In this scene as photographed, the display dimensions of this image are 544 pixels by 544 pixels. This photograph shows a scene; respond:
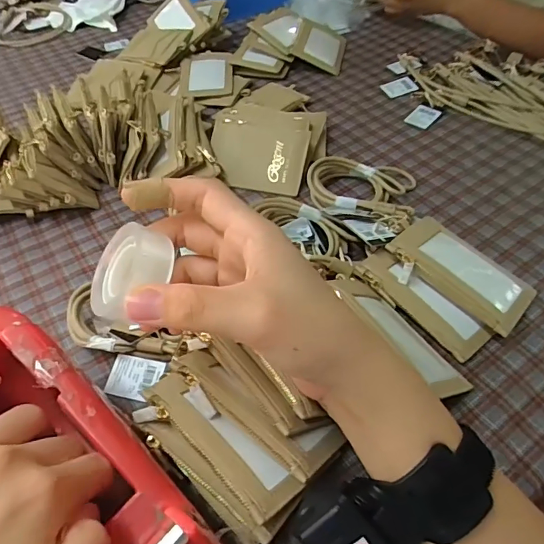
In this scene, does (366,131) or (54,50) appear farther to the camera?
(54,50)

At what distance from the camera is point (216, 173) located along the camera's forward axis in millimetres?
476

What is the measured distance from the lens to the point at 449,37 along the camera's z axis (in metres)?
0.690

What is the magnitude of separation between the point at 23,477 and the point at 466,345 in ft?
0.944

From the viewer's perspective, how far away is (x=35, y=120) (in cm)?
48.7

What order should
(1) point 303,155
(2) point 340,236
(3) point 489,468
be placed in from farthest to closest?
(1) point 303,155, (2) point 340,236, (3) point 489,468

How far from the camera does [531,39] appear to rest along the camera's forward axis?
62.3cm

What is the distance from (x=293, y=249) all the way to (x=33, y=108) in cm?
41.3

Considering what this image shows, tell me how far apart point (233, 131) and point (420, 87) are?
0.264 meters

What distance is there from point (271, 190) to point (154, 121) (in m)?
0.145

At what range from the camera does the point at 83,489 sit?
0.686 ft

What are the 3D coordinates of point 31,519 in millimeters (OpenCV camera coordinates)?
(-94, 96, 179)

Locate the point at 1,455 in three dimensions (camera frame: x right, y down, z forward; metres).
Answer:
(-0.115, 0.078, 0.195)

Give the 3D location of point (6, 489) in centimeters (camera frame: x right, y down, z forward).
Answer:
(-10.6, 8.7, 18.4)

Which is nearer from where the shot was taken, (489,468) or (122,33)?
(489,468)

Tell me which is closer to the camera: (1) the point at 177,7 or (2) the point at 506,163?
(2) the point at 506,163

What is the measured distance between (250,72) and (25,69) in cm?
35.9

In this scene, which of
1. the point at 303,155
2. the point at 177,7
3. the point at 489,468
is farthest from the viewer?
the point at 177,7

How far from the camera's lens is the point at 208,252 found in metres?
0.254

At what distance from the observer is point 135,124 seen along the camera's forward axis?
46.2 cm

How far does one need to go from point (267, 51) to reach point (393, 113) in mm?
207

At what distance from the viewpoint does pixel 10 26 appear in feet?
2.613

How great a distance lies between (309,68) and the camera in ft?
2.189
